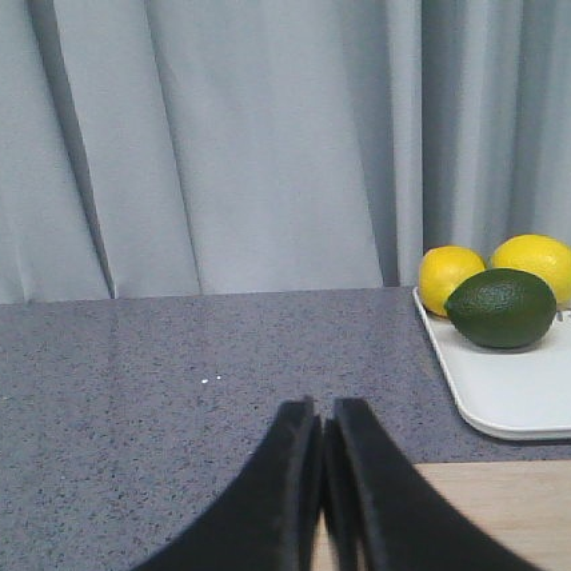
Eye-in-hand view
The lime located at (500,307) is roughly 85 millimeters across.
From where the picture was taken, the lime located at (500,307) is about 515 millimeters away.
